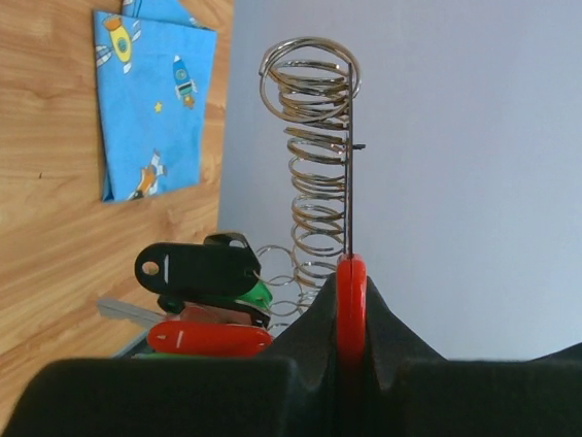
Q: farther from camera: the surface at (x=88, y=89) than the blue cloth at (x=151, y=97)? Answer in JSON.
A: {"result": false}
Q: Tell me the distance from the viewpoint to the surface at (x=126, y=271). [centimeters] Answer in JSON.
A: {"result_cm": 47.9}
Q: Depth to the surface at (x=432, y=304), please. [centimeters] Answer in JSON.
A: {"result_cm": 72.4}
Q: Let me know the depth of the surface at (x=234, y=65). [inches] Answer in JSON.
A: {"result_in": 28.3}
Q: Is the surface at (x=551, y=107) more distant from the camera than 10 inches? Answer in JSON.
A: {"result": true}
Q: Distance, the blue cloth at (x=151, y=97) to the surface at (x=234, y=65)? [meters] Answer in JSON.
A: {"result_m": 0.296}
